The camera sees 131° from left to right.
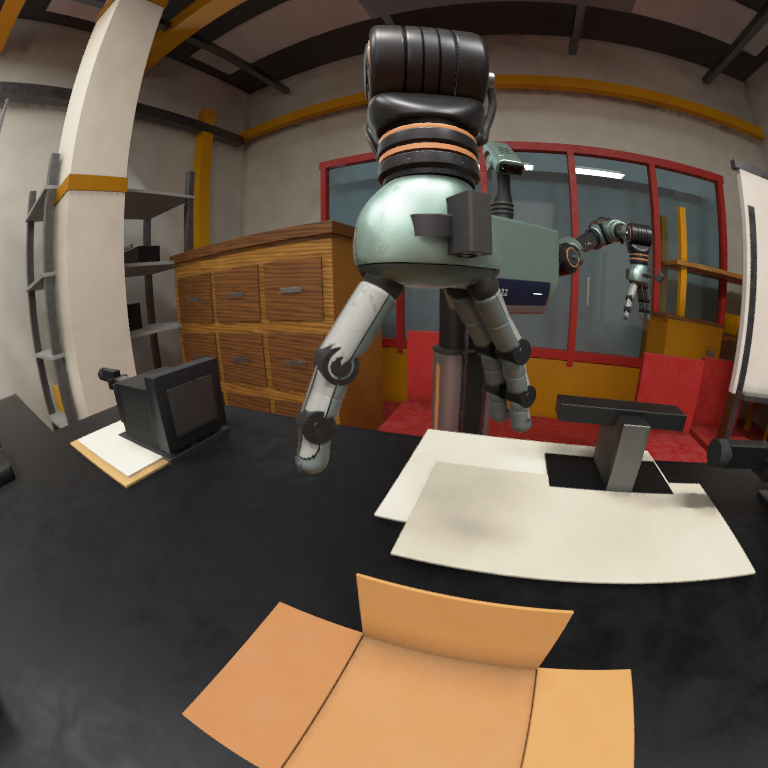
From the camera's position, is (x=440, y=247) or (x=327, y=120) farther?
(x=327, y=120)

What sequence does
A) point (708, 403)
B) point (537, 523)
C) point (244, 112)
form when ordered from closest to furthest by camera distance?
1. point (537, 523)
2. point (708, 403)
3. point (244, 112)

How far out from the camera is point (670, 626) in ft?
0.652

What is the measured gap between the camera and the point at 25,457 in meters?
0.501

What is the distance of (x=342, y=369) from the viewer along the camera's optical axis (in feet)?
0.547

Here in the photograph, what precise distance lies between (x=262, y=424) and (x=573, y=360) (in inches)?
107.66

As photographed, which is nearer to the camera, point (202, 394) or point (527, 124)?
point (202, 394)

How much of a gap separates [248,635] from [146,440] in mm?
533

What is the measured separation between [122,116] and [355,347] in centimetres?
249.0

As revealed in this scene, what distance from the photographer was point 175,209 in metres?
2.951

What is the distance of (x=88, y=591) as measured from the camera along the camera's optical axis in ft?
0.806

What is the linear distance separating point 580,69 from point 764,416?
4373 mm

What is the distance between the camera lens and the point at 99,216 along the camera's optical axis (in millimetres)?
1273

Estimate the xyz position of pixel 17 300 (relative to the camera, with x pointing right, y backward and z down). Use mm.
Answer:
(-3017, -1515, -687)

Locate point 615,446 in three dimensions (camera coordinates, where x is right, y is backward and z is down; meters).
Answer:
(0.362, -0.435, 0.098)

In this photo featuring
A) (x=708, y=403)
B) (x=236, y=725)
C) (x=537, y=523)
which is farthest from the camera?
(x=708, y=403)

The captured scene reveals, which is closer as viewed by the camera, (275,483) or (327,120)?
(275,483)

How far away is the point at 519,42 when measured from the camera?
2.133 m

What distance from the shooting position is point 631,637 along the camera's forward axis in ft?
0.681

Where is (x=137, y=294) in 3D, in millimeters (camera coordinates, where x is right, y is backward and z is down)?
(-2541, -2741, -922)

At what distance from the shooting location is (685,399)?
1.286m

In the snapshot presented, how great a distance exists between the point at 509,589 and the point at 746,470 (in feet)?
2.168

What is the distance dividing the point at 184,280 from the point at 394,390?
218.8 centimetres
